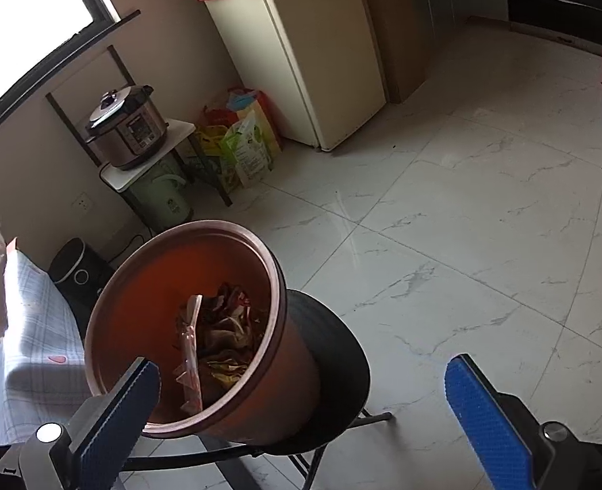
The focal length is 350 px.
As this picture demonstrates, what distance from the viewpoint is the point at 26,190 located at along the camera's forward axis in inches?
47.51

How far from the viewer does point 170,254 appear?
0.451 meters

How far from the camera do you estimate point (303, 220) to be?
4.588 ft

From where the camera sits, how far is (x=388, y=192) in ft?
4.435

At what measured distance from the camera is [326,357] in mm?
544

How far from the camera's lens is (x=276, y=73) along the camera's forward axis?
1.380 metres

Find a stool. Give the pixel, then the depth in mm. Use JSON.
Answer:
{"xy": [330, 381], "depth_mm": 522}

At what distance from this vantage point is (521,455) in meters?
0.057

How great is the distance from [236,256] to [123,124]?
0.960 meters

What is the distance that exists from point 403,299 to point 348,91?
3.159ft

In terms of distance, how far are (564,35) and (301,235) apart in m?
2.486

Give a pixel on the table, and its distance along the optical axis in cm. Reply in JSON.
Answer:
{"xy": [31, 335], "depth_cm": 36.6}

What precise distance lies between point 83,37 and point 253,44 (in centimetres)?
82.5

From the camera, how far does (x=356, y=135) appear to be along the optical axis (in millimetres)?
1643

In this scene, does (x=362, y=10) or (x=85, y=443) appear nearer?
(x=85, y=443)

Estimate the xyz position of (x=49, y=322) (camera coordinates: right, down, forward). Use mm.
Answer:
(-379, 114, 426)

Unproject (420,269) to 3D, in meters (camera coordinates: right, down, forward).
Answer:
(0.388, 0.079, 1.104)

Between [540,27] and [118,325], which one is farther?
[540,27]

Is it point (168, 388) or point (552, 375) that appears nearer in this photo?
point (168, 388)
